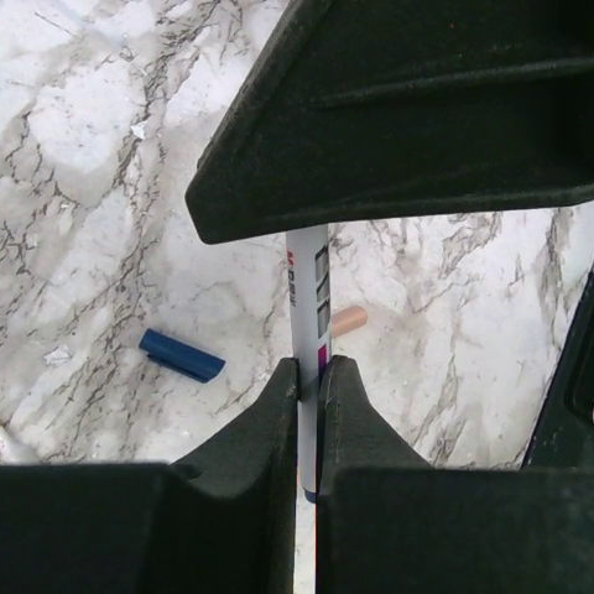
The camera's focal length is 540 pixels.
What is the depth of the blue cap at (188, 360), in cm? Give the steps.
True size ≈ 3.9 cm
Edge pixels: (142, 341), (217, 373)
Apparent size = √((217 - 142)² + (373 - 341)²) = 82 px
Depth = focal length × true size / apparent size = 540 × 3.9 / 82 = 25.7 cm
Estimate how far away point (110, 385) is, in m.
0.26
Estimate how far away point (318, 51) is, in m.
0.09
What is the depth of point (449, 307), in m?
0.35
